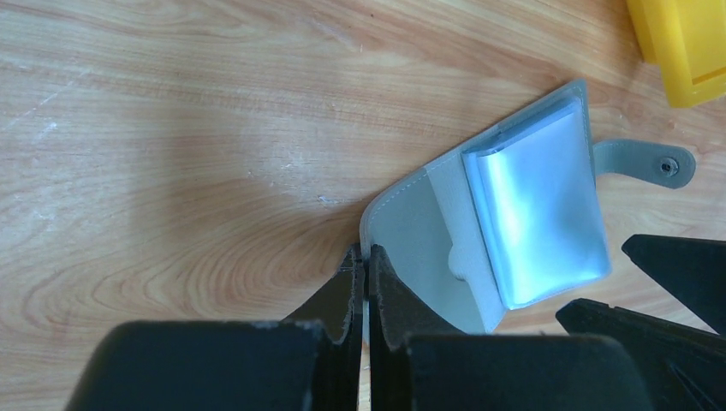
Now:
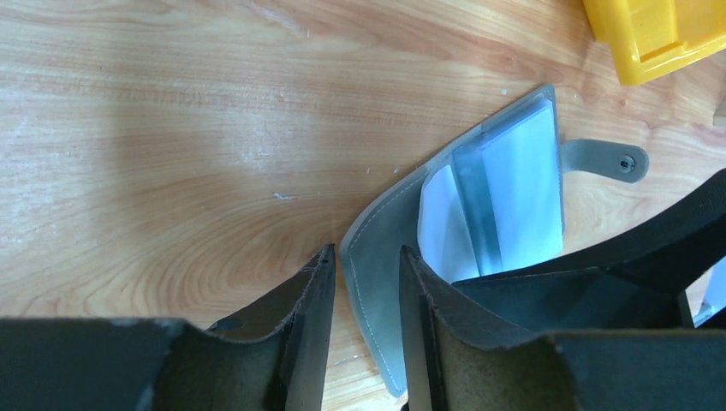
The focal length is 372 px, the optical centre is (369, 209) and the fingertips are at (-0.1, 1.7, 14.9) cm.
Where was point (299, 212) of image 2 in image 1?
[342, 216]
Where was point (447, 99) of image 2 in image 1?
[489, 115]
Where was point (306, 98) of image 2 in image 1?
[355, 108]
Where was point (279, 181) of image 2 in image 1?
[325, 186]
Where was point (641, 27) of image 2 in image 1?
[695, 49]
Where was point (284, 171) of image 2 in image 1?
[331, 176]
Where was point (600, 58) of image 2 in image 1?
[649, 80]
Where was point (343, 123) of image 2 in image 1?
[388, 134]
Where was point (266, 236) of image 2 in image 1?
[310, 237]
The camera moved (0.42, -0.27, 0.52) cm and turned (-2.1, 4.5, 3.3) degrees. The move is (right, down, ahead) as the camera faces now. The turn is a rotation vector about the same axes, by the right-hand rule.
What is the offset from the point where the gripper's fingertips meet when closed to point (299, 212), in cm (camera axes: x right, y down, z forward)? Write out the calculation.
In image 1: (342, 216)
Lens distortion: small, but the shift is too small to rely on once the turn is undone
Estimated depth ~ 14.2 cm
Right of the camera = (x - centre x) * depth / focal length = (299 - 369) * 14.2 / 372 = -2.7 cm
Down from the camera = (y - centre y) * depth / focal length = (212 - 209) * 14.2 / 372 = 0.1 cm
From the fingertips = (right, down, depth) - fingertips = (-2.7, 0.1, 14.2) - (-0.1, 1.7, 14.9) = (-2.6, -1.6, -0.7) cm
Would closing now pinch that exact spot? maybe
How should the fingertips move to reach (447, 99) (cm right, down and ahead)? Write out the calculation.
In image 1: (489, 115)
Lens distortion: small
With the camera's turn undone = (489, 115) rotated by (2.1, -4.5, -3.3) degrees = (453, 97)
Disparity in x = 453 - 447 = 6 px, too small to triangulate
Estimated depth ~ 16.9 cm
Right of the camera = (x - centre x) * depth / focal length = (447 - 369) * 16.9 / 372 = 3.5 cm
Down from the camera = (y - centre y) * depth / focal length = (99 - 209) * 16.9 / 372 = -5.0 cm
From the fingertips = (right, down, depth) - fingertips = (3.5, -5.0, 16.9) - (-0.1, 1.7, 14.9) = (3.6, -6.7, 2.0) cm
Would closing now pinch that exact spot? no
